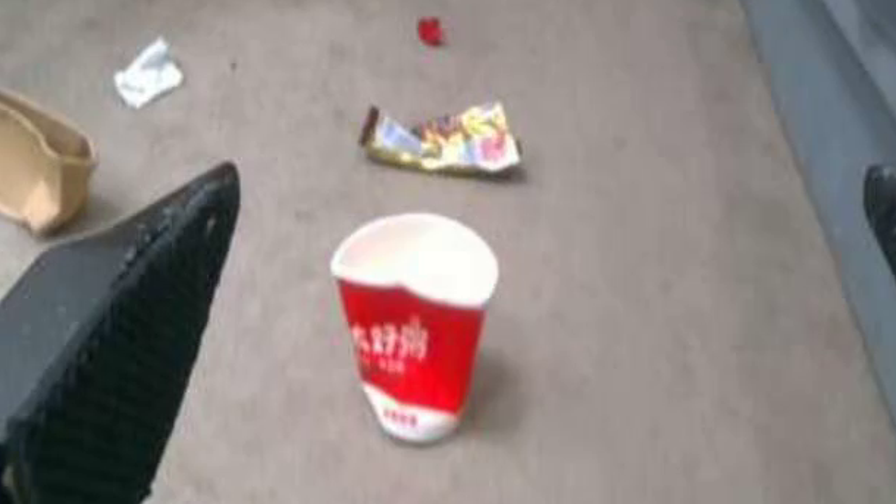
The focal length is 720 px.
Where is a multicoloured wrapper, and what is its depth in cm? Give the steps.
Location: (444, 141)
Opposite edges: (360, 140), (516, 140)
Size in the image = 516 − 360 = 156 px
Real size ≈ 19.2 cm
Depth = focal length × real size ÷ size in the image = 720 × 19.2 ÷ 156 = 88.6 cm
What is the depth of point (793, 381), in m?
0.636
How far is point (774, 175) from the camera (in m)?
0.926
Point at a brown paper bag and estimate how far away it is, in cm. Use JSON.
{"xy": [9, 156], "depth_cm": 73.9}
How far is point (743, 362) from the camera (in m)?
0.650
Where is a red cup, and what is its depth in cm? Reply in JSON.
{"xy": [416, 324], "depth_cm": 50.4}
